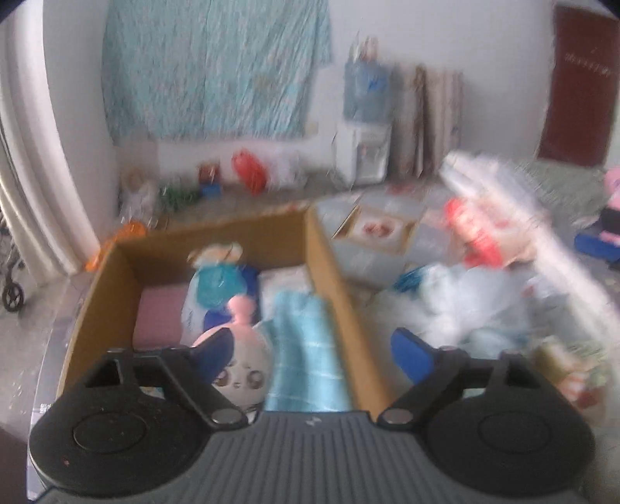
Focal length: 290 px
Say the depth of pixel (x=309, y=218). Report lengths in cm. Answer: Somewhere near 37.6 cm.
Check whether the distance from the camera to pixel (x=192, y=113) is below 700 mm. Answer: No
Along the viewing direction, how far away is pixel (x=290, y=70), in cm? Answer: Somewhere near 148.8 cm.
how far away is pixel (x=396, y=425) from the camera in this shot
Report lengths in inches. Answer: Its depth is about 2.3 in.
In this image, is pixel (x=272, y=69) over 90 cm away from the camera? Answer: Yes
